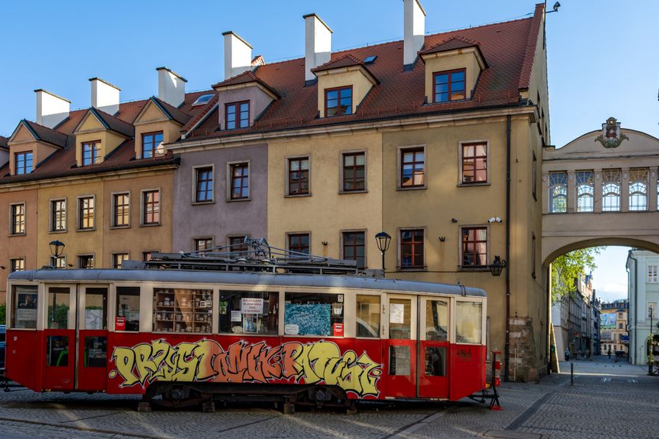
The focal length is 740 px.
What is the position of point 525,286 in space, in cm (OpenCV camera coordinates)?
(669, 230, 2525)

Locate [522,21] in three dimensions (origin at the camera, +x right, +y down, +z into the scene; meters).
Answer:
(8.12, -8.34, 31.25)

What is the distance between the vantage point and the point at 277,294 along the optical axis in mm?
14773

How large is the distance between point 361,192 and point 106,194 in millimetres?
12236

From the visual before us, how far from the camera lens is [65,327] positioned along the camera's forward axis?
14.9 metres

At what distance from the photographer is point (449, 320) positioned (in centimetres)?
1528

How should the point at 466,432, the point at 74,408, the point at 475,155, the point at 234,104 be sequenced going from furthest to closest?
the point at 234,104 → the point at 475,155 → the point at 74,408 → the point at 466,432

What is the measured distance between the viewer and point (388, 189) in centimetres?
2754

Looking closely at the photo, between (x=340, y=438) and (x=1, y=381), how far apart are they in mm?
13870

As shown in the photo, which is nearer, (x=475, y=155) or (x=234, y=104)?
(x=475, y=155)

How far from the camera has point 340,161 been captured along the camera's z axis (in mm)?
28333

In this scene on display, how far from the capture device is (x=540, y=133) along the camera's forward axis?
30076 millimetres

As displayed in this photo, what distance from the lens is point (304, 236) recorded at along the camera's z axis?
94.7 feet

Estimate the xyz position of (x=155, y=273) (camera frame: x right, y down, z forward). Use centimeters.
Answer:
(-347, 108, 1490)

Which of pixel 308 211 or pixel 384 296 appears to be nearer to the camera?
pixel 384 296

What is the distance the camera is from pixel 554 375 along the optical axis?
1272 inches

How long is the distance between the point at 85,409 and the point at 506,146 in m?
16.8

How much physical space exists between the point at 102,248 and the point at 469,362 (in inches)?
855

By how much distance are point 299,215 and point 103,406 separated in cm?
1479

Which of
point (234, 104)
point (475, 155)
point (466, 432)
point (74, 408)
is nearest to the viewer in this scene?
point (466, 432)

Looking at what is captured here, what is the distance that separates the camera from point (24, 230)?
35.0 m

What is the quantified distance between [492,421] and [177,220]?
20.1 m

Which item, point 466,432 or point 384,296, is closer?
point 466,432
